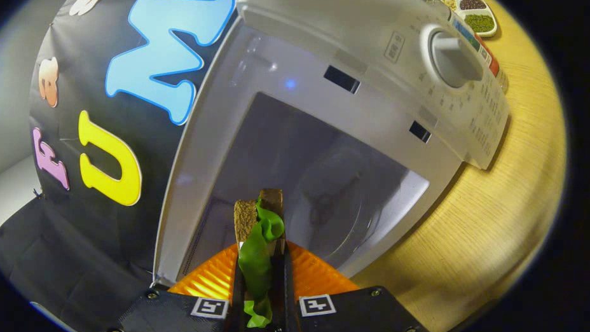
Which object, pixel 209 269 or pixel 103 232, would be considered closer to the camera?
pixel 209 269

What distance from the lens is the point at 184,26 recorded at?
29.1cm

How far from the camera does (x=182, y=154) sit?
0.12 meters

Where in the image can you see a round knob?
[452,58]

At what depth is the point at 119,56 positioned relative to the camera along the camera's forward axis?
30.2 cm

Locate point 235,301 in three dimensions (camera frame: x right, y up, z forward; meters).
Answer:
(-0.023, -0.068, 0.070)

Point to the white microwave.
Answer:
(360, 7)

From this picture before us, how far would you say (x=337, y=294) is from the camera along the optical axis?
70 millimetres

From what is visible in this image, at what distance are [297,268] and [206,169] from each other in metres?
0.09

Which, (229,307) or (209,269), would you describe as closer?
(229,307)

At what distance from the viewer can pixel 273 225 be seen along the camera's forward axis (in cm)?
12.1

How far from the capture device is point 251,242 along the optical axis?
0.11m

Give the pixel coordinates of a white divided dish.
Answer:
(474, 7)

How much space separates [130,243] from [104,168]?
360 mm

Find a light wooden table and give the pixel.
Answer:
[494, 223]

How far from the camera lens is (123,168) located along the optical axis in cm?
44.7

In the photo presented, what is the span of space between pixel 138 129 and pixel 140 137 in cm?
2.3

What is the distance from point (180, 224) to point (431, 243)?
231mm

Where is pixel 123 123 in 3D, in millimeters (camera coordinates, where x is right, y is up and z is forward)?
(-438, 126, 392)

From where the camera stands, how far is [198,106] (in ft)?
0.34

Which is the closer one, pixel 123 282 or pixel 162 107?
pixel 162 107

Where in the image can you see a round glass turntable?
(353,203)
